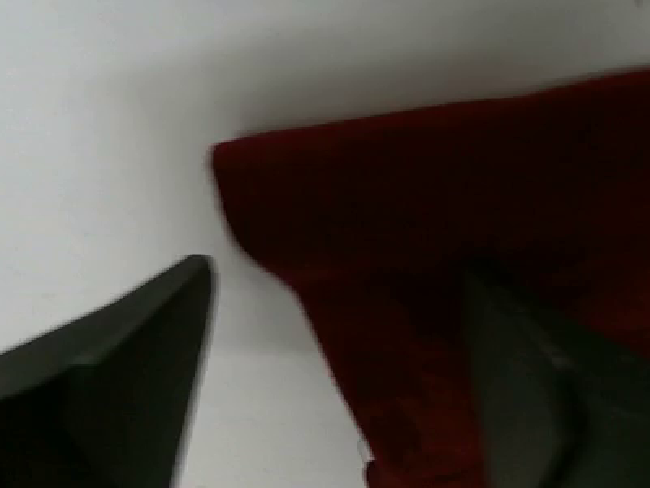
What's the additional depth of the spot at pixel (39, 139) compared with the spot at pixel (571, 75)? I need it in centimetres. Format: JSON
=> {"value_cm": 4.7}
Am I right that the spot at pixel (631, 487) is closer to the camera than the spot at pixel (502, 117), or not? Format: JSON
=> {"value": true}
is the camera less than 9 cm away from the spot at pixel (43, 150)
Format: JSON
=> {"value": false}
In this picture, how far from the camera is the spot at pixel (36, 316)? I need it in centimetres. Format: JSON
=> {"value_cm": 21.3}
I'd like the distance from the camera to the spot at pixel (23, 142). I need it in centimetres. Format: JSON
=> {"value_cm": 16.0}
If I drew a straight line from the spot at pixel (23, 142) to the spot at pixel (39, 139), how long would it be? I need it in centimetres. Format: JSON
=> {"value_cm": 0.6}
